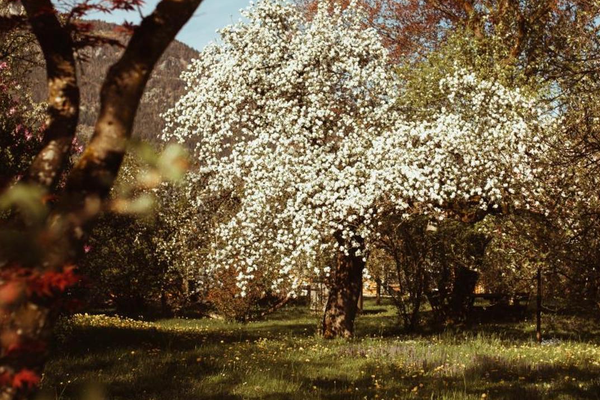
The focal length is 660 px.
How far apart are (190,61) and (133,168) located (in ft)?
58.8

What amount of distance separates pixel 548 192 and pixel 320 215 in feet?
17.6

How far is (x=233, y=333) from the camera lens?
2109 centimetres

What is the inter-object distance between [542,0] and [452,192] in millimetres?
8429

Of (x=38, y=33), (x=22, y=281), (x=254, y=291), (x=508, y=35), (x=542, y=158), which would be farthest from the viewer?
(x=254, y=291)

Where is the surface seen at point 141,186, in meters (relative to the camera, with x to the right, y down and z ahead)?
(-0.85, -0.08, 3.62)

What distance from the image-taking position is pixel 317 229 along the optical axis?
16.1 meters

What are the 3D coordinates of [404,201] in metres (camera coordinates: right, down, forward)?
(2.47, 0.03, 15.64)

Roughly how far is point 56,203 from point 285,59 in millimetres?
14391

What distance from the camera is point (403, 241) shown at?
19.8 m

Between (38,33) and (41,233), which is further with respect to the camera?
(38,33)

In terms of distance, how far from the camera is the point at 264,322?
3386cm

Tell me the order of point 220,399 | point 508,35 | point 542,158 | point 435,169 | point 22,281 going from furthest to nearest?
point 508,35
point 435,169
point 542,158
point 220,399
point 22,281

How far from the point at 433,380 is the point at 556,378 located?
7.92ft

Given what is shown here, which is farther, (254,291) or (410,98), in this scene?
(254,291)

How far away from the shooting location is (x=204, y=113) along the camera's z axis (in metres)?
18.0

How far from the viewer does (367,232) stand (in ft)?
51.6

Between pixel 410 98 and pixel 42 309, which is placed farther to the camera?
pixel 410 98

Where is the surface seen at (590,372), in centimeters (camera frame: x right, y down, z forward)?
(566, 335, 1276)

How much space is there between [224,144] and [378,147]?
4662 mm

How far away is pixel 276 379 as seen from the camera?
11.4 meters

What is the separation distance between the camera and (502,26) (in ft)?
66.2

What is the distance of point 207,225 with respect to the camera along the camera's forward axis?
33.1 m
